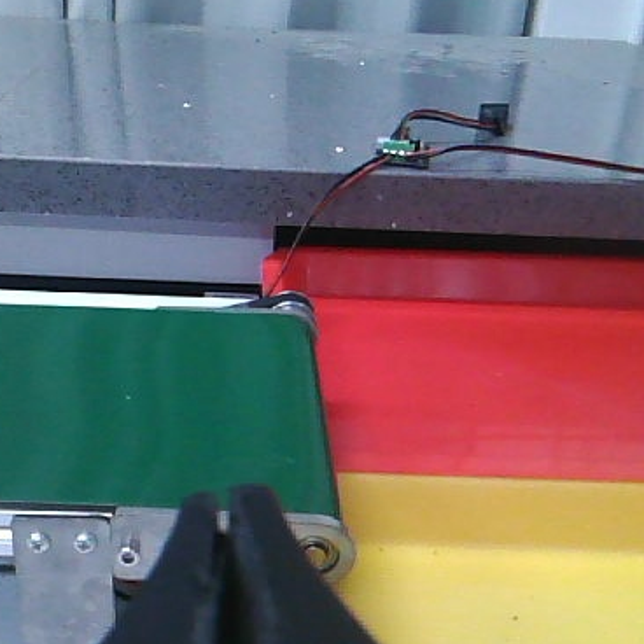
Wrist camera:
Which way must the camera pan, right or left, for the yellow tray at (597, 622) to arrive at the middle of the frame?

right

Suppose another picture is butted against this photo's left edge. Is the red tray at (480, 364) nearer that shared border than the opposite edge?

no

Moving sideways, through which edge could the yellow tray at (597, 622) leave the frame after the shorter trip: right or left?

right

